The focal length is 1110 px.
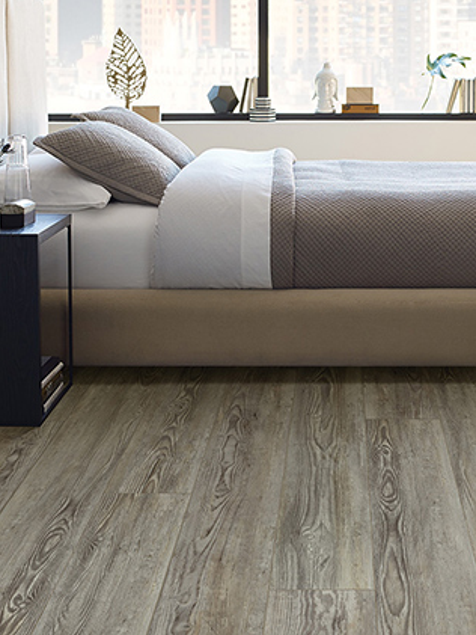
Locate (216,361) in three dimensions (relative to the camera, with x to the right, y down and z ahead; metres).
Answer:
(-0.07, 0.13, 3.41)

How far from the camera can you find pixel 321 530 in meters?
2.30

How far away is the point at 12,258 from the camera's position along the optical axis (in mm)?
2963

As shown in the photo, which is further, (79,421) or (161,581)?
(79,421)

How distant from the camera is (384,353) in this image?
3.37 metres

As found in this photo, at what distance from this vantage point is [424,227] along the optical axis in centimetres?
338

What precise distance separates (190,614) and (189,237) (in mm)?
1620

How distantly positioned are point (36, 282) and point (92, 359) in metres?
0.51

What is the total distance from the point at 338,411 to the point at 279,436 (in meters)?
0.28

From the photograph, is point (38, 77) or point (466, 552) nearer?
point (466, 552)

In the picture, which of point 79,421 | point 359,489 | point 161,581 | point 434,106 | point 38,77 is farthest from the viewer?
point 434,106

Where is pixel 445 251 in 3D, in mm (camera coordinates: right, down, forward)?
(631, -202, 3361)

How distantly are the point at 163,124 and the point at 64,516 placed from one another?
449 centimetres

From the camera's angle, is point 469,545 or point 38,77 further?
point 38,77

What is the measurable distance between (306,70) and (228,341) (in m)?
3.78

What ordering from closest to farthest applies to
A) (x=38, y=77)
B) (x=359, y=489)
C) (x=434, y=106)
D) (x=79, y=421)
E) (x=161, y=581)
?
(x=161, y=581)
(x=359, y=489)
(x=79, y=421)
(x=38, y=77)
(x=434, y=106)

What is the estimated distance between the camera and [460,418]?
9.99ft

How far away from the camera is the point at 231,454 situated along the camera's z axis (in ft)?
9.14

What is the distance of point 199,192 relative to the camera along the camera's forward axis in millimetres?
3470

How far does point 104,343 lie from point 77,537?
1.17 meters

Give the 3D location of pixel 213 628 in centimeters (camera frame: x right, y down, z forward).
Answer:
(-4, 52, 191)

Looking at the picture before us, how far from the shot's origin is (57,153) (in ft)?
11.7

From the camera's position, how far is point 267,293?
338cm
